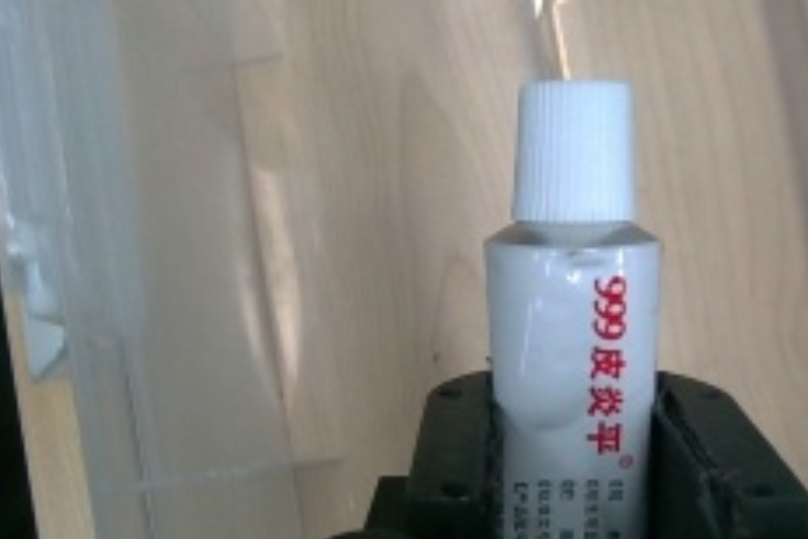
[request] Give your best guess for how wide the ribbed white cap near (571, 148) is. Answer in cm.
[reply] 1.4 cm
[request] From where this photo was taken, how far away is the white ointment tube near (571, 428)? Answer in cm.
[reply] 9.1 cm
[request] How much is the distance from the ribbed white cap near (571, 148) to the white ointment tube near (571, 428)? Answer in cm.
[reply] 3.3 cm
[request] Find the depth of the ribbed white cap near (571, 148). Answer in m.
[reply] 0.089 m
